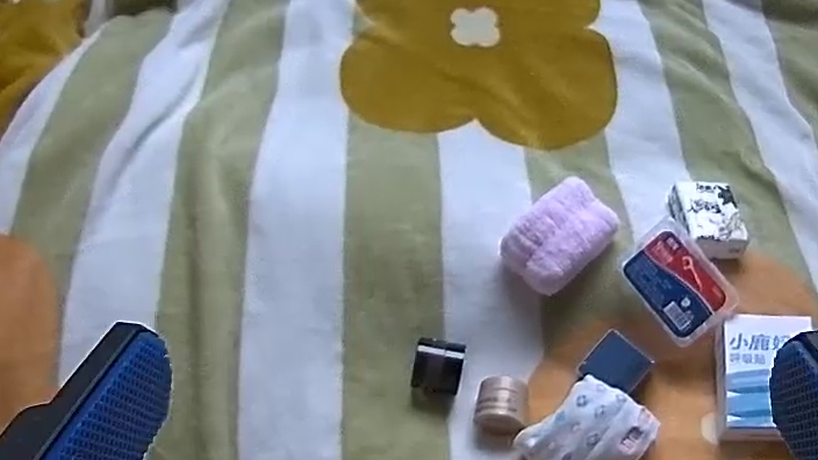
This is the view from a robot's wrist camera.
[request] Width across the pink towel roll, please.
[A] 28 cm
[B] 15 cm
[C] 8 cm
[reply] [C]
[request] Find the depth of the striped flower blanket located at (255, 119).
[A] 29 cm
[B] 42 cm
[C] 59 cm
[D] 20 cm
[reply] [C]
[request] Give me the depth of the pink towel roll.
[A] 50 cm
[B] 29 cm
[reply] [A]
